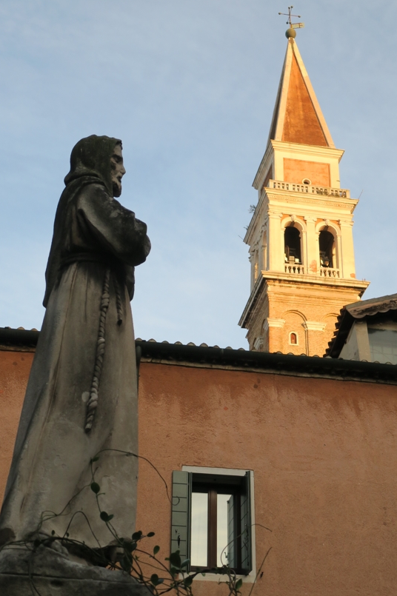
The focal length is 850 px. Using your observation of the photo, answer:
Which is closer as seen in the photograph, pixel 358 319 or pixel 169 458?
pixel 169 458

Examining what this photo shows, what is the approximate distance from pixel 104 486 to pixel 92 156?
1.72 meters

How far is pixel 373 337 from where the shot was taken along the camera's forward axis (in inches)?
647

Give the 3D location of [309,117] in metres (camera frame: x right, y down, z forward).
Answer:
(6.80, -11.09, 51.93)

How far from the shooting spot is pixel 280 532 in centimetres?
1125

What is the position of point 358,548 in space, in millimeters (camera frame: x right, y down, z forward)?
(2159, 3381, 11349)

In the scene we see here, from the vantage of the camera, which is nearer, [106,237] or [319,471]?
[106,237]

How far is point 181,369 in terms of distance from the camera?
1268cm

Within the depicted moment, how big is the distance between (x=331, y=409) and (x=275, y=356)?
1.15 m

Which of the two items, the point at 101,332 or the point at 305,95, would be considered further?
the point at 305,95

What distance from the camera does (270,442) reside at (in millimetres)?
12152

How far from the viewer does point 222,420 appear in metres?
12.3

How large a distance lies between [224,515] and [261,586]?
1.19 meters

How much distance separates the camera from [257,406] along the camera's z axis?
12.5 m

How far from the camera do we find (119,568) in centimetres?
328

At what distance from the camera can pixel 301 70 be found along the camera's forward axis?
55.6 metres

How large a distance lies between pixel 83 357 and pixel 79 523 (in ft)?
2.46

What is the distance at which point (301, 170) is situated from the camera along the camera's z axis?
48.4 metres

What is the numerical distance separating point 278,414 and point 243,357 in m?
1.01

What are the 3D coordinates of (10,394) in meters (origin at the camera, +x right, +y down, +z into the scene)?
(-2.65, 1.37, 11.95)

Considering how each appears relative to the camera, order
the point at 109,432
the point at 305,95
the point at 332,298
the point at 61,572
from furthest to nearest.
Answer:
the point at 305,95, the point at 332,298, the point at 109,432, the point at 61,572

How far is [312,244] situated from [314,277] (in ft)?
8.37

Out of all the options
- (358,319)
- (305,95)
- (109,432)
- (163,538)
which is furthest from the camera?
(305,95)
